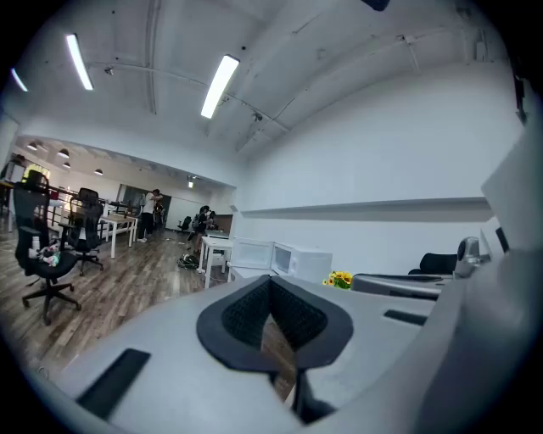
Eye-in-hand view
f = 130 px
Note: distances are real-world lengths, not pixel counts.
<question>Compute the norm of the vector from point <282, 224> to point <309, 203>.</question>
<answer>0.71 m.</answer>
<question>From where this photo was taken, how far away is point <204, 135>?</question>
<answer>2.80 m.</answer>
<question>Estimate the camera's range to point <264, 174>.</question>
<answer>2.68 m.</answer>
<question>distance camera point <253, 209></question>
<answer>2.75 m.</answer>
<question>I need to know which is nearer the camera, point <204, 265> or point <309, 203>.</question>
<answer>Point <309, 203>.</answer>
